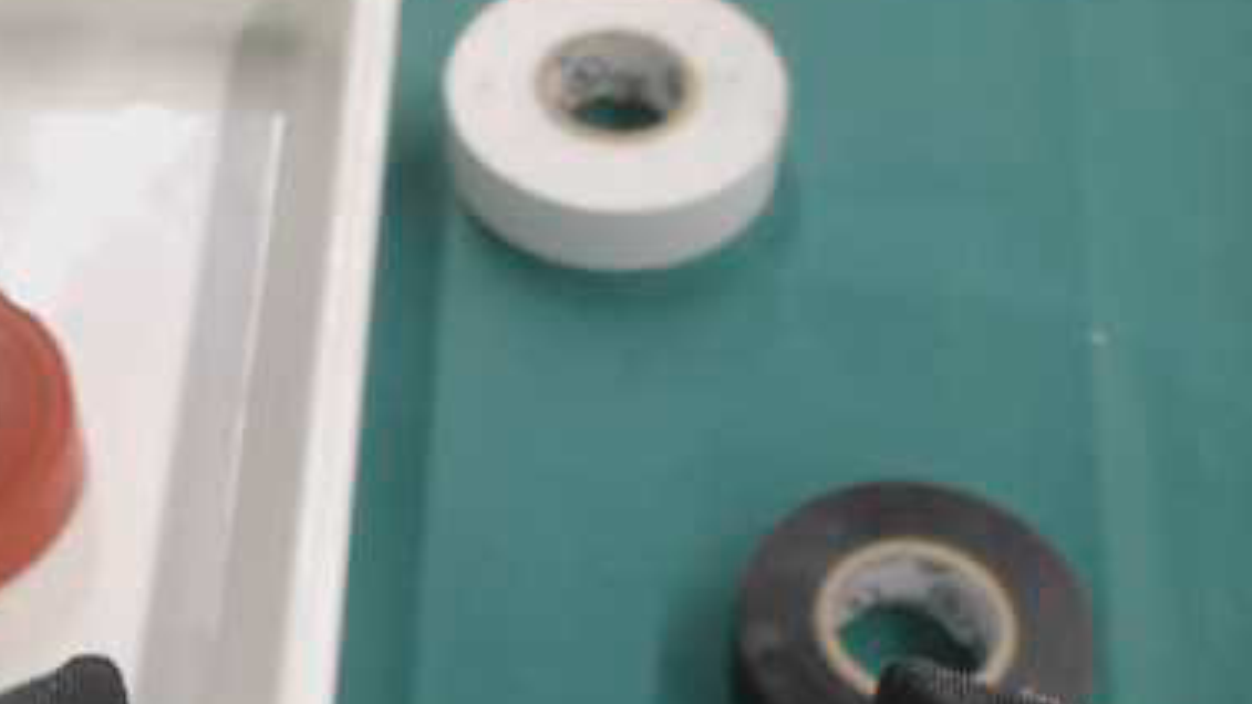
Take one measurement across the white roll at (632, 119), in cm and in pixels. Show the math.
Actual size ~ 7.4 cm
Edge pixels: (449, 119), (785, 119)
Size in the image = 785 - 449 = 336 px
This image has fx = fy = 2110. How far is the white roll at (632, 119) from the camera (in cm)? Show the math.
Distance = focal length * actual size / size in the image = 2110 * 7.4 / 336 = 46.5 cm
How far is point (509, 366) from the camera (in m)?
0.45
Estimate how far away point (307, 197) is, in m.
0.45
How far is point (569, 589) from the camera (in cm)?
42.0
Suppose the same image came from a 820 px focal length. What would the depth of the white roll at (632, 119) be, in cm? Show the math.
Distance = focal length * actual size / size in the image = 820 * 7.4 / 336 = 18.1 cm
